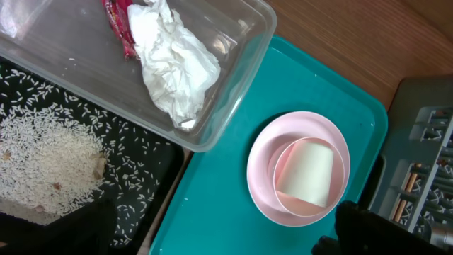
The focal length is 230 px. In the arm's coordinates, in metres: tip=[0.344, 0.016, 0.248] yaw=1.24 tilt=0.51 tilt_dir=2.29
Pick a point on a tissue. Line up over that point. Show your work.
Tissue: at (180, 66)
Where the gripper would land: (180, 147)
Gap right in the picture ≈ -0.004 m
Gap up in the picture ≈ 0.110 m
Picture right, in the arm's axes = (cos(yaw), sin(yaw)) = (cos(1.24), sin(1.24)) = (0.325, 0.946)
Picture up, in the arm's axes = (-sin(yaw), cos(yaw)) = (-0.946, 0.325)
Move = gap right × picture right + gap up × picture up = -0.004 × (0.325, 0.946) + 0.110 × (-0.946, 0.325) = (-0.105, 0.032) m
Target = tip + move = (0.344, 0.016) + (-0.105, 0.032) = (0.239, 0.048) m
Distance to move = √((-0.105)² + 0.032²) = 0.110 m
Lined up before moving (within 0.02 m)? 0.110 ≥ 0.02, so no
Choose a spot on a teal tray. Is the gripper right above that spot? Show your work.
Teal tray: at (214, 224)
Where the gripper would land: (180, 147)
Gap right in the picture ≈ 0.054 m
Gap up in the picture ≈ -0.122 m
Picture right, in the arm's axes = (cos(yaw), sin(yaw)) = (cos(1.24), sin(1.24)) = (0.325, 0.946)
Picture up, in the arm's axes = (-sin(yaw), cos(yaw)) = (-0.946, 0.325)
Move = gap right × picture right + gap up × picture up = 0.054 × (0.325, 0.946) + (-0.122) × (-0.946, 0.325) = (0.133, 0.011) m
Target = tip + move = (0.344, 0.016) + (0.133, 0.011) = (0.477, 0.027) m
Distance to move = √(0.133² + 0.011²) = 0.133 m
Lined up (within 0.02 m)? 0.133 ≥ 0.02, so no
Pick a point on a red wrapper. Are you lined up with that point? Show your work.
Red wrapper: at (118, 16)
Where the gripper would land: (180, 147)
Gap right in the picture ≈ -0.078 m
Gap up in the picture ≈ 0.162 m
Picture right, in the arm's axes = (cos(yaw), sin(yaw)) = (cos(1.24), sin(1.24)) = (0.325, 0.946)
Picture up, in the arm's axes = (-sin(yaw), cos(yaw)) = (-0.946, 0.325)
Move = gap right × picture right + gap up × picture up = -0.078 × (0.325, 0.946) + 0.162 × (-0.946, 0.325) = (-0.179, -0.021) m
Target = tip + move = (0.344, 0.016) + (-0.179, -0.021) = (0.165, -0.005) m
Distance to move = √((-0.179)² + (-0.021)²) = 0.180 m
Lined up (within 0.02 m)? 0.180 ≥ 0.02, so no
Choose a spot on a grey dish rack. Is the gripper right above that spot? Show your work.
Grey dish rack: at (413, 197)
Where the gripper would land: (180, 147)
Gap right in the picture ≈ 0.342 m
Gap up in the picture ≈ -0.074 m
Picture right, in the arm's axes = (cos(yaw), sin(yaw)) = (cos(1.24), sin(1.24)) = (0.325, 0.946)
Picture up, in the arm's axes = (-sin(yaw), cos(yaw)) = (-0.946, 0.325)
Move = gap right × picture right + gap up × picture up = 0.342 × (0.325, 0.946) + (-0.074) × (-0.946, 0.325) = (0.181, 0.299) m
Target = tip + move = (0.344, 0.016) + (0.181, 0.299) = (0.525, 0.315) m
Distance to move = √(0.181² + 0.299²) = 0.350 m
Lined up (within 0.02 m)? 0.350 ≥ 0.02, so no
